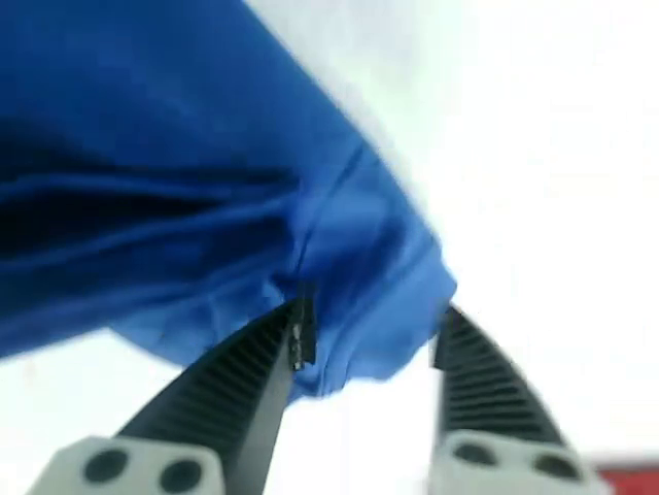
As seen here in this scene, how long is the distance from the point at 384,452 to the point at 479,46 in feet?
0.550

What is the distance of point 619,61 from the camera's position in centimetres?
15.2

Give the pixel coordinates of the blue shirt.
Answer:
(205, 156)

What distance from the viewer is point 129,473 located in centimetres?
6.9

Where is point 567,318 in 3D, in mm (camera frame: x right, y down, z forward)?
(92, 28, 186)

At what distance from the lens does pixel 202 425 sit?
0.084 m

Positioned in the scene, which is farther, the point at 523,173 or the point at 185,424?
the point at 523,173

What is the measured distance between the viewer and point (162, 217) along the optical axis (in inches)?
5.49

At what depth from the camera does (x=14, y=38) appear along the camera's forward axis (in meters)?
0.121

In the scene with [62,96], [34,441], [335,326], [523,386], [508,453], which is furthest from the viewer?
[34,441]

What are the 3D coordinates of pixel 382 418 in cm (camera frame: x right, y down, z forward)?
(1.9, 7.3, 20.1)

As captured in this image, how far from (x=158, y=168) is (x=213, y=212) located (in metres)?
0.020

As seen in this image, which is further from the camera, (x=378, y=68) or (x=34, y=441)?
(x=34, y=441)

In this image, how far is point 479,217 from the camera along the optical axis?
16.9 cm

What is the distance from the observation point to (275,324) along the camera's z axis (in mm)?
120

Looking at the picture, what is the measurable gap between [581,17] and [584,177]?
0.053 m

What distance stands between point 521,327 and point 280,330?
0.113 meters

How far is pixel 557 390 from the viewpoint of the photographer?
199 mm
